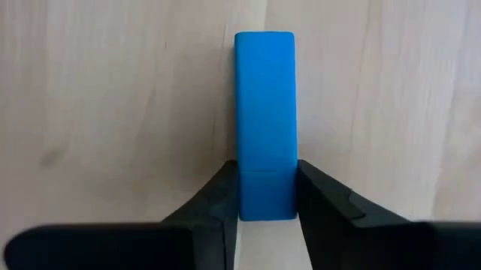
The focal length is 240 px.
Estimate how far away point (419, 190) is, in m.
0.117
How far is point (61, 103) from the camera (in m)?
0.107
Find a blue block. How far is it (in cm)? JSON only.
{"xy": [266, 132], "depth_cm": 9.2}
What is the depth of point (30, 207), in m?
0.110
